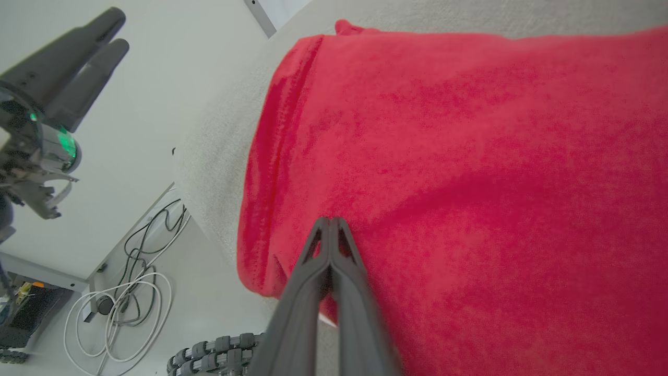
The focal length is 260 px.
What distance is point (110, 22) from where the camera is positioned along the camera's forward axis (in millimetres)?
154

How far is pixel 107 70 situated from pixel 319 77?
181mm

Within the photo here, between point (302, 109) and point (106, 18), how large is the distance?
5.69 inches

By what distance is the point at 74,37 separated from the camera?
14.1cm

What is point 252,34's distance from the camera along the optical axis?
0.92 m

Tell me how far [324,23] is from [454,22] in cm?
18.5

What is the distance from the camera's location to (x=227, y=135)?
0.30 m

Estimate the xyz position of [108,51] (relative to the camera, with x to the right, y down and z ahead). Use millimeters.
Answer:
(-172, -105, 189)

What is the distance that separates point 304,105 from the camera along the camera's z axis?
131 mm

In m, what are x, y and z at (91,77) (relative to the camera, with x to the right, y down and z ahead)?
(-0.182, -0.084, 0.187)

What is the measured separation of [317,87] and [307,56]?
22mm

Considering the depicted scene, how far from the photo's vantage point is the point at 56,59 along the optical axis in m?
0.14

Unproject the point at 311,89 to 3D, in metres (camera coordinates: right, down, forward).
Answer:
(-0.011, -0.050, 0.131)

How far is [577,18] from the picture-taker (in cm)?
13.1

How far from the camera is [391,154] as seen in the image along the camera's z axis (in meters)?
0.11

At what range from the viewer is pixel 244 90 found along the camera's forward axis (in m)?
0.35
